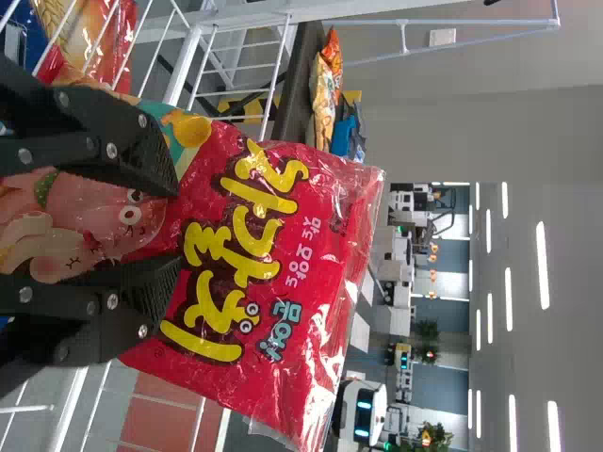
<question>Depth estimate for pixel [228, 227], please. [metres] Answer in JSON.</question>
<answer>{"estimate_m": 0.15}</answer>
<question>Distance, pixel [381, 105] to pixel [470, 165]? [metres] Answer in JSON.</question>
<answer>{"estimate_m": 0.64}</answer>
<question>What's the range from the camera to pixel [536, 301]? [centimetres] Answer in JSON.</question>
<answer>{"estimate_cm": 479}</answer>
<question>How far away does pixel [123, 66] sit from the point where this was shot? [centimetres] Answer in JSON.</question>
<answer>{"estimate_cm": 28}</answer>
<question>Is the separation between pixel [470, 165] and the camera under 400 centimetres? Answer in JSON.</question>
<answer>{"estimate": true}</answer>
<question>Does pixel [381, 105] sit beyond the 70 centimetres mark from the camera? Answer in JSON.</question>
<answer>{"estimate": true}</answer>
